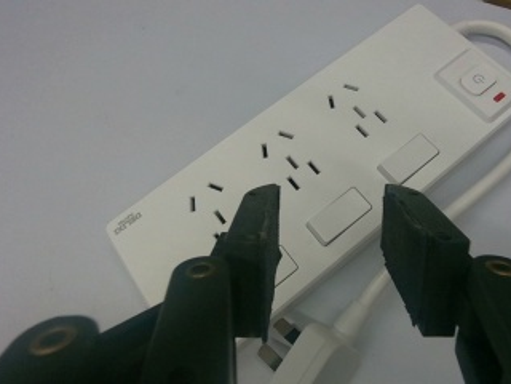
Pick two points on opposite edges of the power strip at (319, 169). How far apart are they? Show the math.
Real size ≈ 8.4 cm
Opposite edges: (273, 105), (368, 236)
Size in the image = √((368 - 273)² + (236 - 105)²) = 162 px
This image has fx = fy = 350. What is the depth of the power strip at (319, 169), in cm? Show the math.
Distance from the camera = focal length · real size / size in the image = 350 · 8.4 / 162 = 18.1 cm
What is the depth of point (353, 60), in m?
0.190
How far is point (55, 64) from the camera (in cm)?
24.0
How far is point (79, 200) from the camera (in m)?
0.202
